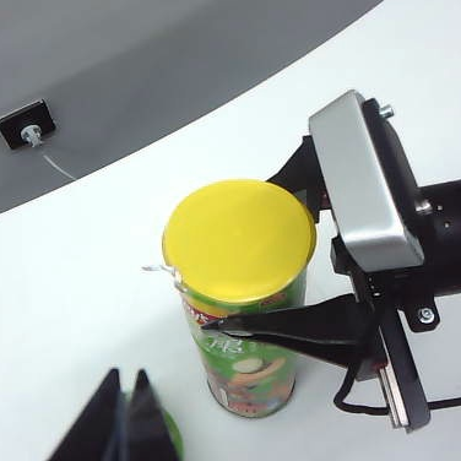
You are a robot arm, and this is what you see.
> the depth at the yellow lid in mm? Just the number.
277
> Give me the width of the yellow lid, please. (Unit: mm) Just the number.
74
